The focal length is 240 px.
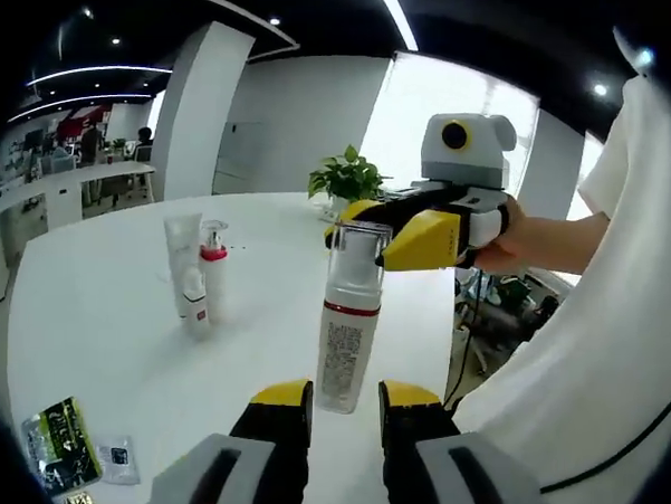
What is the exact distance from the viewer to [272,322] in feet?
1.29

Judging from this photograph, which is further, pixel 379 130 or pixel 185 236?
pixel 379 130

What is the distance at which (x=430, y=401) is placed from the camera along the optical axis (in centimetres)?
7.5

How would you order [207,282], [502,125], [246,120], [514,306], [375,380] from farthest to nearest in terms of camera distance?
[246,120] → [514,306] → [375,380] → [207,282] → [502,125]

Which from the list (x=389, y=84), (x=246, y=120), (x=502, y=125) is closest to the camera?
(x=502, y=125)

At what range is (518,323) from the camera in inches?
48.77

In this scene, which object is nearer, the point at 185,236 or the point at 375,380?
the point at 185,236

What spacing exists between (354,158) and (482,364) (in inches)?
66.44

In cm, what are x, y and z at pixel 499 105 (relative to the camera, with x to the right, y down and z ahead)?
(168.7, -160.3, 167.2)

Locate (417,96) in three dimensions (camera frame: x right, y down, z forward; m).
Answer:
(0.844, -1.687, 2.022)

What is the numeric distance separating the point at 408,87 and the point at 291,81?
1512 millimetres

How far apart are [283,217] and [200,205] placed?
381 mm

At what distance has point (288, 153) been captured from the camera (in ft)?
8.96

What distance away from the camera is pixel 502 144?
151 mm

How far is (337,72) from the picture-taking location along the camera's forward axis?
2.26m

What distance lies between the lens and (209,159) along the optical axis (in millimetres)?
2354

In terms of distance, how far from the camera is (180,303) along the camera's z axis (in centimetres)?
27.9

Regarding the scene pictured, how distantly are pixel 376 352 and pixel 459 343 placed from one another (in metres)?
1.64

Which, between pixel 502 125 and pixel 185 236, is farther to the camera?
pixel 185 236

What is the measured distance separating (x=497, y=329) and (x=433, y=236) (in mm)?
1733

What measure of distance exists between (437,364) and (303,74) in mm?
3333

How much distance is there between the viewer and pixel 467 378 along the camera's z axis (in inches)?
52.13

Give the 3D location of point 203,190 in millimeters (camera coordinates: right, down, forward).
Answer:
(-1596, -777, 2488)
